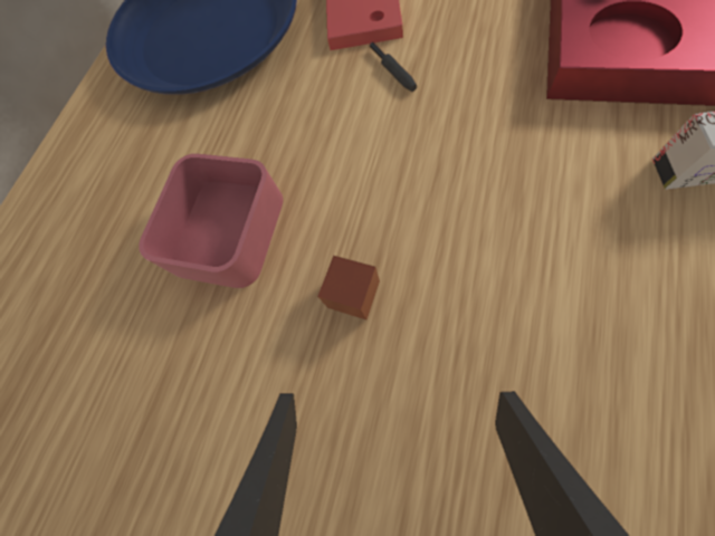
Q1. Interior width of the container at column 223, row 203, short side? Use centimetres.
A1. Around 5 cm.

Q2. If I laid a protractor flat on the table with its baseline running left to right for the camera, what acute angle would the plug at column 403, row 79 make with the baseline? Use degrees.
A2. Around 58 deg.

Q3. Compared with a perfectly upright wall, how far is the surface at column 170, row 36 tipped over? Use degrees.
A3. Around 90 deg.

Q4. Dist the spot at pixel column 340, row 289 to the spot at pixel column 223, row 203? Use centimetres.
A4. Around 10 cm.

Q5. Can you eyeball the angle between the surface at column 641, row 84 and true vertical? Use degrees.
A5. Around 0 deg.

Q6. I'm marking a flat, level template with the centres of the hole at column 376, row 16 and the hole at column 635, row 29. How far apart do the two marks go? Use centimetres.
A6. Around 15 cm.

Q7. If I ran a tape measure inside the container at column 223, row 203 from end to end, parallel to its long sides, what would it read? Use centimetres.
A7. Around 6 cm.

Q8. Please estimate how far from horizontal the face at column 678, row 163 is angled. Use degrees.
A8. Around 90 deg.

